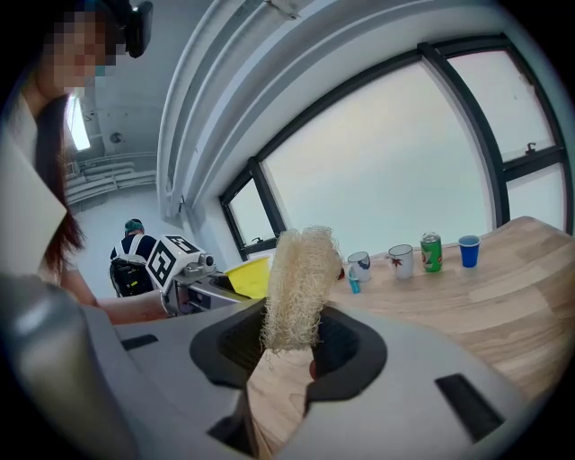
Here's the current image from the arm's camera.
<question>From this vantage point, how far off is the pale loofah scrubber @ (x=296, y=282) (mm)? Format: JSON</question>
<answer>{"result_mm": 92}</answer>
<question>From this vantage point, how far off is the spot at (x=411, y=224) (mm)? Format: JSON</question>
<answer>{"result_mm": 687}</answer>
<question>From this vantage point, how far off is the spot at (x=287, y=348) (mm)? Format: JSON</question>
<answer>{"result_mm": 83}</answer>
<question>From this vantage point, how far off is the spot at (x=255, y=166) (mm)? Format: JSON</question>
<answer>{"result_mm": 1228}</answer>
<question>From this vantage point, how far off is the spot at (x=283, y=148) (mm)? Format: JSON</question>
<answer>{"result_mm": 1082}</answer>
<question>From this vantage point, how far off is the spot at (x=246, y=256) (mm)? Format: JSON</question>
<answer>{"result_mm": 1897}</answer>
